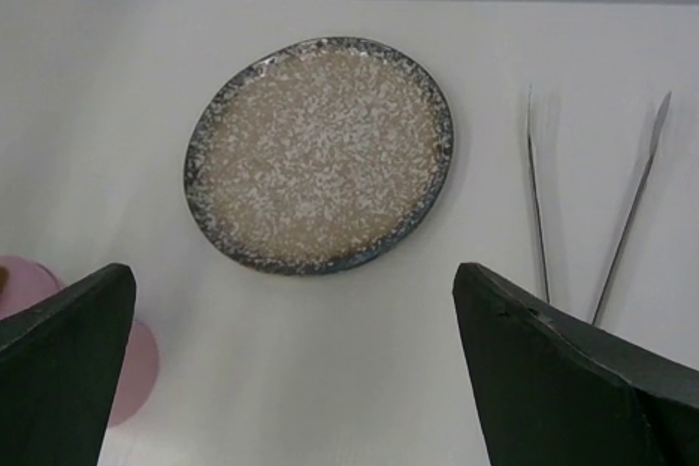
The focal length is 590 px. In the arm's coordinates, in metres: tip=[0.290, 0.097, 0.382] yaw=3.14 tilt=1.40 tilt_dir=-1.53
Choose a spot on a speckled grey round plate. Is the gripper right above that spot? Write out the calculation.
Speckled grey round plate: pixel (318, 156)
Going straight down, the gripper lands at: (413, 448)
Gap right in the image ≈ -0.068 m
Gap up in the image ≈ 0.275 m
Image right, in the arm's axes = (cos(yaw), sin(yaw)) = (cos(3.14), sin(3.14)) = (-1.000, 0.002)
Image up, in the arm's axes = (-sin(yaw), cos(yaw)) = (-0.002, -1.000)
Move = gap right · image right + gap up · image up = -0.068 · (-1.000, 0.002) + 0.275 · (-0.002, -1.000) = (0.067, -0.275) m
New position = tip + move = (0.290, 0.097) + (0.067, -0.275) = (0.357, -0.178) m
Distance to move = √(0.067² + (-0.275)²) = 0.283 m
Lined up (within 0.02 m)? 0.283 ≥ 0.02, so no
